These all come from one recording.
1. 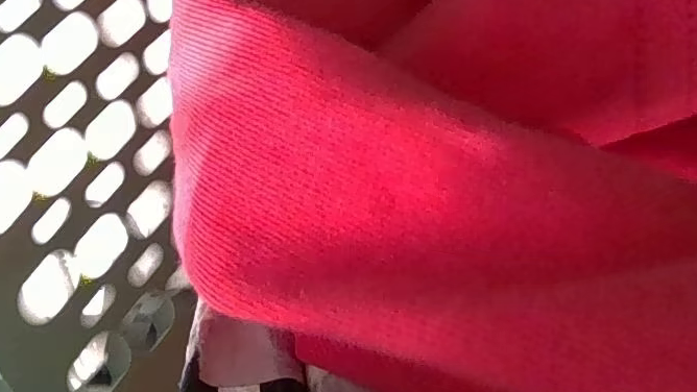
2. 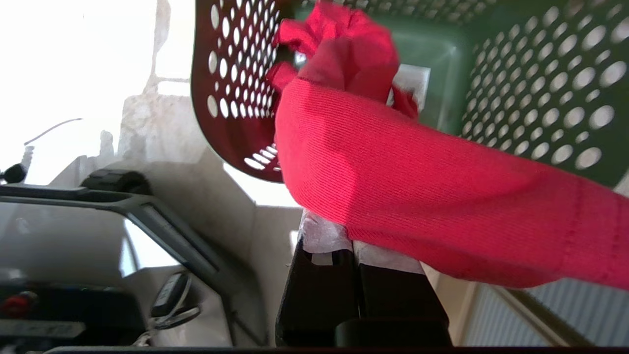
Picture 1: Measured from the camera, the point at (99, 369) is 271 millimeters away.
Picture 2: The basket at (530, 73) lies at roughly 379 millimeters from the camera.
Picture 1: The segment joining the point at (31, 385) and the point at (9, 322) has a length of 27 millimeters.
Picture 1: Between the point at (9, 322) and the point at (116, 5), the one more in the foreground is the point at (9, 322).
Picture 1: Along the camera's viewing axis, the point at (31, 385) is 249 millimeters out.
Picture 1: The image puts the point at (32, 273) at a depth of 253 millimeters.
